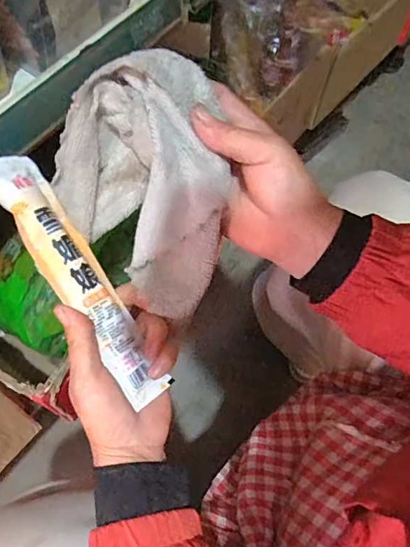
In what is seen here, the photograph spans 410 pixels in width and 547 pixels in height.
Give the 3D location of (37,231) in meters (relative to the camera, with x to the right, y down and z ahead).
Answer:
(-0.115, -0.028, 0.312)

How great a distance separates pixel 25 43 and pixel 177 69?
20.9cm

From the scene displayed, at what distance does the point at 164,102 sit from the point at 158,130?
0.017 metres

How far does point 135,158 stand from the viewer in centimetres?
31.5

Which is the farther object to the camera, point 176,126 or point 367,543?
point 176,126

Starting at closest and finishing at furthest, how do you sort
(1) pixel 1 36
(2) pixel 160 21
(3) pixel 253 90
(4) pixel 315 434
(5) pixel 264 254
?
(5) pixel 264 254, (4) pixel 315 434, (1) pixel 1 36, (2) pixel 160 21, (3) pixel 253 90

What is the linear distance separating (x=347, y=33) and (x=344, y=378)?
540 mm

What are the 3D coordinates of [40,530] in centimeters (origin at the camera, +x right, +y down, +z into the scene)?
(-12.3, 19.2, 31.5)

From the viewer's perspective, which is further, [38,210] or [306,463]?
[306,463]

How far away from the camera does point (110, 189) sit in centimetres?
33.0

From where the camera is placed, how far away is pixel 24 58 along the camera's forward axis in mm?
437

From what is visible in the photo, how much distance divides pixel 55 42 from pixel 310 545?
47.1 cm

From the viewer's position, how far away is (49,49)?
1.442 ft

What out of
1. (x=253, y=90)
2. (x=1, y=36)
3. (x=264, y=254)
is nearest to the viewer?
(x=264, y=254)

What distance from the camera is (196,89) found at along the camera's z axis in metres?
0.300

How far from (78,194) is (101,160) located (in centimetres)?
2.8

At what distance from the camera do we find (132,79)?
295mm

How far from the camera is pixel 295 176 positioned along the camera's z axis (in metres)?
0.300

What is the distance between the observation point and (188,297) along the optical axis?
1.083ft

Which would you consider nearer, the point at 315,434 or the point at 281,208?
the point at 281,208

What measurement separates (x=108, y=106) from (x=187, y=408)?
22.88 inches

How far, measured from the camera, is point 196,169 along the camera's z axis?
0.302m

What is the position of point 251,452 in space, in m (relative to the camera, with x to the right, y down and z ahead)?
(0.045, 0.172, 0.424)
